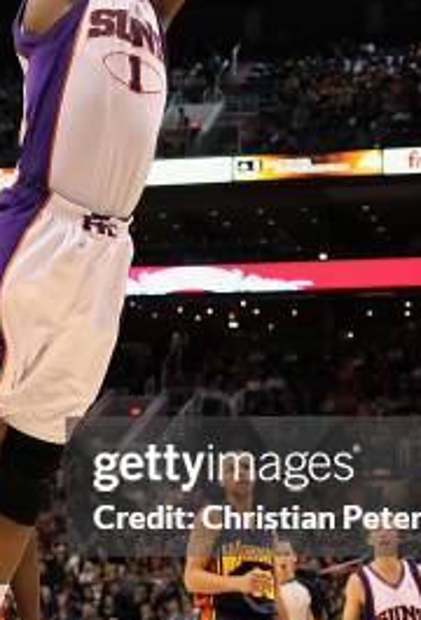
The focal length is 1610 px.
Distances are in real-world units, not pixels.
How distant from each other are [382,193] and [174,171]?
11.4ft

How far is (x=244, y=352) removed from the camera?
29.4 metres

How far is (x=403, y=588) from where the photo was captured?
10.3m

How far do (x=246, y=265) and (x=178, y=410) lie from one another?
4003 mm

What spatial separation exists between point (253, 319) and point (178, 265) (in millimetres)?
3063

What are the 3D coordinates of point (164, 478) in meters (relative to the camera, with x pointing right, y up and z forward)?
(-0.66, -2.43, 23.37)

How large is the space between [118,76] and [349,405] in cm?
2188

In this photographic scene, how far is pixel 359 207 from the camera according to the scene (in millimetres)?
28002

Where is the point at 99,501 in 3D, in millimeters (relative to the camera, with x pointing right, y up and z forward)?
(-1480, -2549, 21503)

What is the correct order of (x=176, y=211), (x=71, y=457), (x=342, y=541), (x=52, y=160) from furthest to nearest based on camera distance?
(x=176, y=211) > (x=71, y=457) > (x=342, y=541) > (x=52, y=160)

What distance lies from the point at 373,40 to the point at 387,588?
2102 centimetres

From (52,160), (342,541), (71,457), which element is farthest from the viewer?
(71,457)

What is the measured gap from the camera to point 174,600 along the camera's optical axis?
18.8 meters

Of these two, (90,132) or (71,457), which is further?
(71,457)

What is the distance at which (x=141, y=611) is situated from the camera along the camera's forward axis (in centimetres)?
1874

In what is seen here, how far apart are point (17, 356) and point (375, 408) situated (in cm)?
2160

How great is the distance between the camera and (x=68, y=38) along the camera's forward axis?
389 centimetres

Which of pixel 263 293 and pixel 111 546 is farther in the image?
pixel 263 293

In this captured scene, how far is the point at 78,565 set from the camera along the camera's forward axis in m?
20.5

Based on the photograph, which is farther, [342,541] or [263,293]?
[263,293]

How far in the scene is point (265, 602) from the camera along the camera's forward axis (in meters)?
8.84

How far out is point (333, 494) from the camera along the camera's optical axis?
66.1ft

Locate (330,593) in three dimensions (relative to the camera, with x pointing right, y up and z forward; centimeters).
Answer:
(132, -310, 1783)
